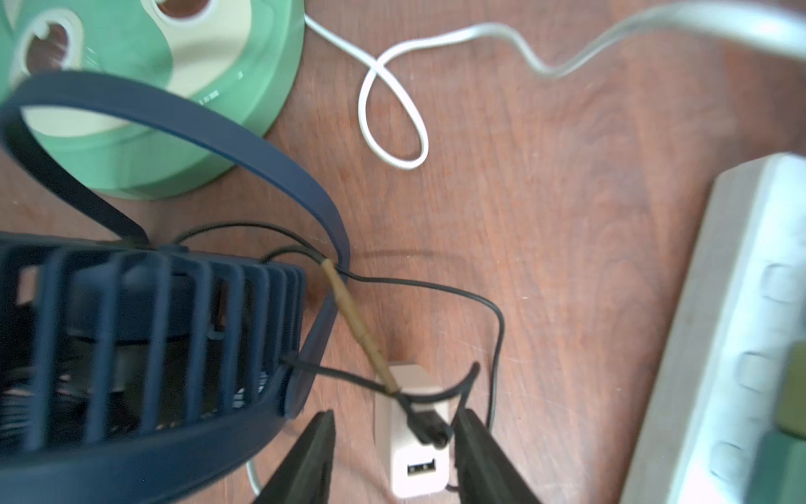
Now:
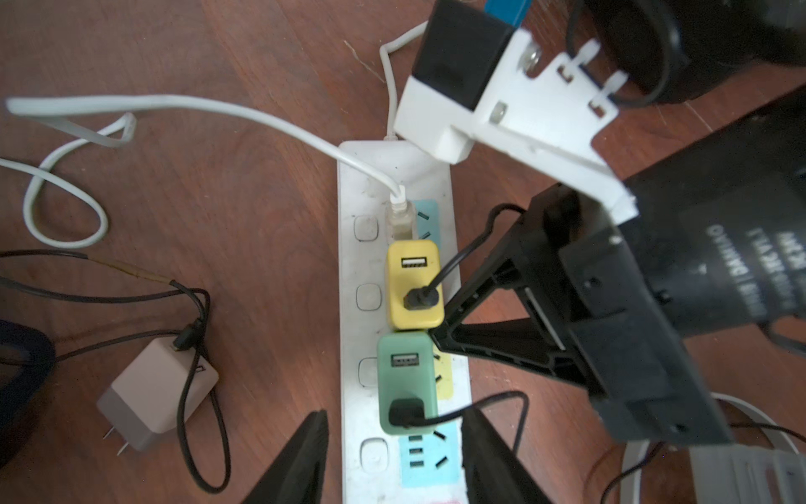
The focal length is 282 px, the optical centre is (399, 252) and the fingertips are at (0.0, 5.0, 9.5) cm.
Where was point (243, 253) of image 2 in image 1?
[559, 238]
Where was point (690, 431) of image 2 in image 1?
out of view
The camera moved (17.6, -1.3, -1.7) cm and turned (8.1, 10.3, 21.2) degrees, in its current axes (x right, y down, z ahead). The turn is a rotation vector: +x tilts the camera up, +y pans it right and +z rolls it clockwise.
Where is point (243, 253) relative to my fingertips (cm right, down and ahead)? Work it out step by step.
Match in image 1: (559, 238)
Lens distortion: small
Corrected for the turn = (559, 238) rotated by (-8.1, -10.3, -21.2) degrees = (490, 233)
Disparity in x = 490 − 243 = 247 px
Pixels from centre = 490 − 399 = 91 px
Depth = (focal length × move right − pixels from centre × move ahead) ÷ disparity = (282 × 17.6 − 91 × (-1.7)) ÷ 247 = (4963.2 − (-154.7)) ÷ 247 = 5117.9 ÷ 247 = 20.7 cm
Right of the camera = (x − centre x) × depth ÷ focal length = (243 − 399) × 20.7 ÷ 282 = -11.5 cm
Down from the camera = (y − centre y) × depth ÷ focal length = (253 − 252) × 20.7 ÷ 282 = 0.1 cm
Offset = (right, down, depth) − fingertips = (-11.5, 0.1, 20.7) − (0.0, 5.0, 9.5) = (-11.5, -4.9, 11.2) cm
If I closed now, would that point be between the fingertips? no
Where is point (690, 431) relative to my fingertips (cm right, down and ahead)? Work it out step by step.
Match in image 1: out of view, so can't triangulate
Depth ≈ 8.2 cm
Right of the camera ≈ 8.5 cm
Down from the camera ≈ 4.9 cm
Offset = (right, down, depth) − fingertips = (8.5, 4.9, 8.2) − (0.0, 5.0, 9.5) = (8.5, -0.1, -1.3) cm
If I closed now, would that point be between the fingertips? no
